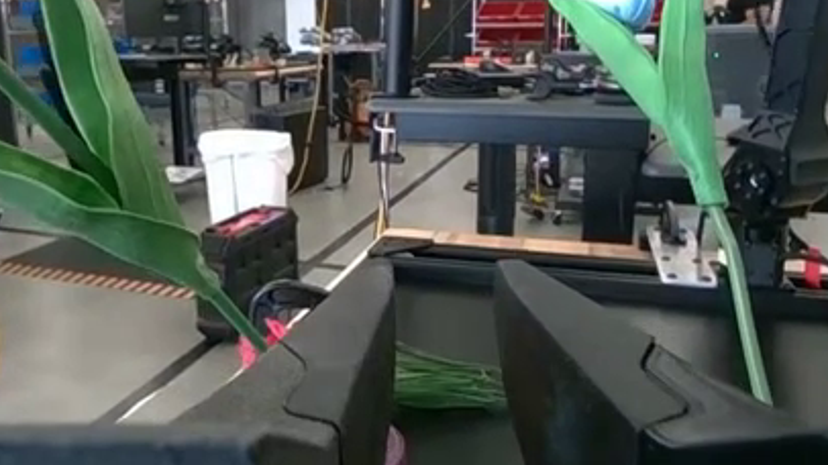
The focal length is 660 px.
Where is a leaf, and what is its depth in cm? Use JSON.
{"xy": [92, 82], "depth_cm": 16.0}
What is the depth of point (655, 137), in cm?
100.1
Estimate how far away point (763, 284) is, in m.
0.614
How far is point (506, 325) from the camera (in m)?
0.097
